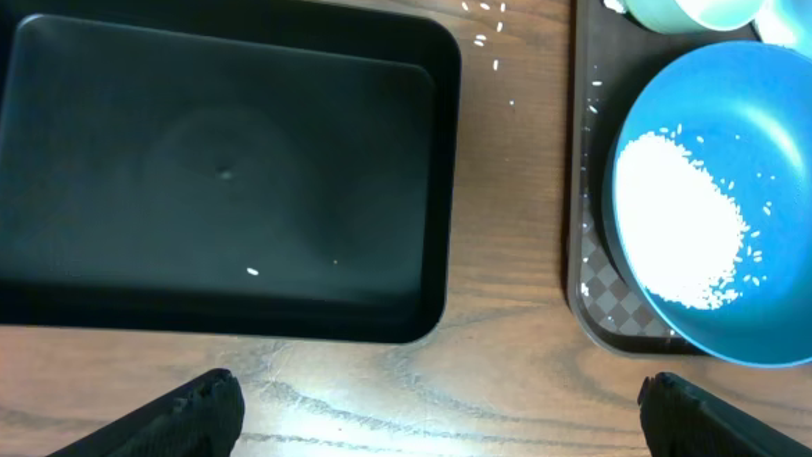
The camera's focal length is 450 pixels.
(1) Should a planner that only sees the right half of the picture be able to grasp the mint-green bowl @ (x=676, y=10)?
Solution: yes
(2) For the black tray @ (x=225, y=120) to come early in a sideways sweep across the picture, which side should the sweep start on, right or left?
Solution: left
